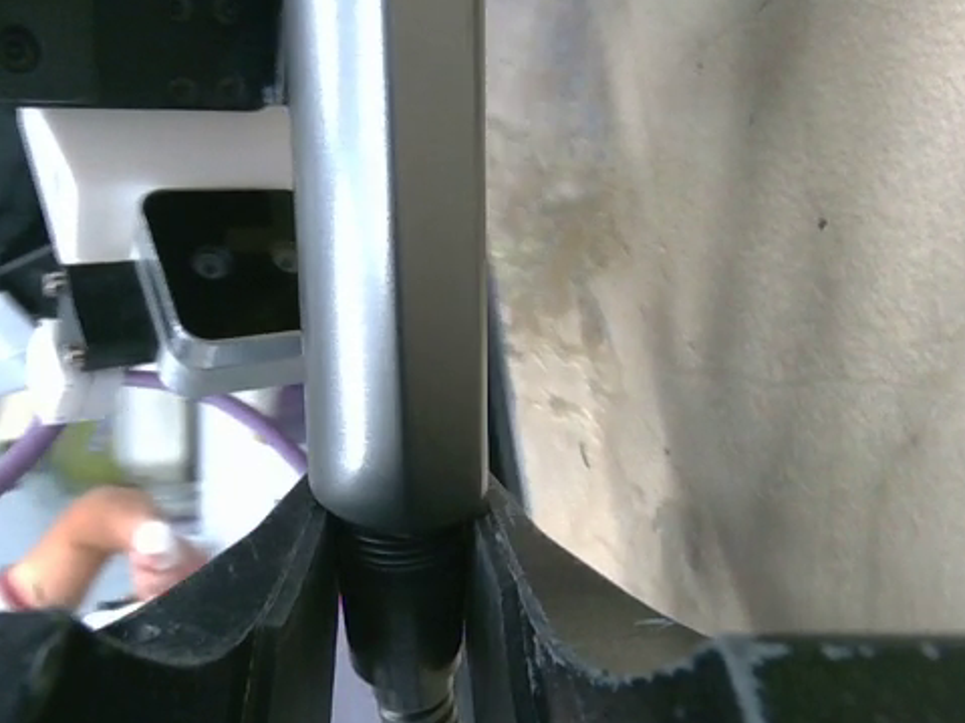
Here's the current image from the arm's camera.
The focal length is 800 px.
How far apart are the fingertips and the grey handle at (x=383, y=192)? Approximately 66 mm.
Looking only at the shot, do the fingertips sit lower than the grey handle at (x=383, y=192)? Yes.
